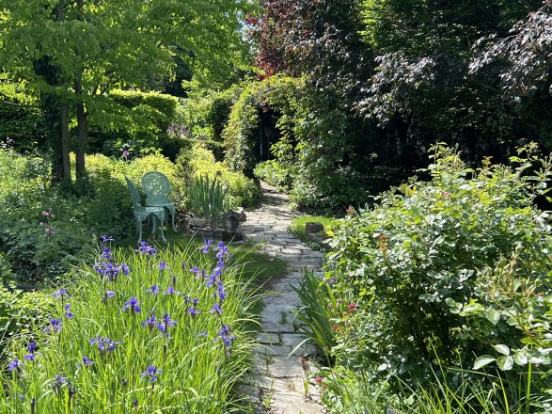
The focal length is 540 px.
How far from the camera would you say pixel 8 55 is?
6.80 meters

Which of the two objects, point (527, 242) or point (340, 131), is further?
point (340, 131)

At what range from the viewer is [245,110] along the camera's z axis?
42.0 feet

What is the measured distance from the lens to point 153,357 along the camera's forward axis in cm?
230

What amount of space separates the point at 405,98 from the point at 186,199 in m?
3.74

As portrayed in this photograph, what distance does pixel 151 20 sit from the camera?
7031 mm

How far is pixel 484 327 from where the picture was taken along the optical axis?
2.19 metres

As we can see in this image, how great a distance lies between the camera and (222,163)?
13.7 meters

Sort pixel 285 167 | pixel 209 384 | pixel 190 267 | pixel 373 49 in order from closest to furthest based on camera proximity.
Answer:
pixel 209 384 → pixel 190 267 → pixel 373 49 → pixel 285 167

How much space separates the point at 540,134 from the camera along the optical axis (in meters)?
8.45

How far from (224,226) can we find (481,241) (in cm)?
524

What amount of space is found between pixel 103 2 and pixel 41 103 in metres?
1.80

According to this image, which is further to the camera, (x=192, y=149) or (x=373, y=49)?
(x=192, y=149)

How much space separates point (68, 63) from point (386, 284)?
5660 mm

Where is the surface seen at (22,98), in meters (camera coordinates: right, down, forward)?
(-4.28, -1.83, 8.97)

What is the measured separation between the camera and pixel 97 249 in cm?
504

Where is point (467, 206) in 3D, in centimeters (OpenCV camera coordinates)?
(92, 0, 263)

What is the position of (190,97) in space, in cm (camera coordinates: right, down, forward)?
(-402, -514, 2528)

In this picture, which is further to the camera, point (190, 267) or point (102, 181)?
point (102, 181)

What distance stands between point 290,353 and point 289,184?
30.7ft

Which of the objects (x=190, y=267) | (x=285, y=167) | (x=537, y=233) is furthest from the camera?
(x=285, y=167)

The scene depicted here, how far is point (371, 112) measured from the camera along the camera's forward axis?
29.0 ft

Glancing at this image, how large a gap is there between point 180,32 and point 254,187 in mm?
4254
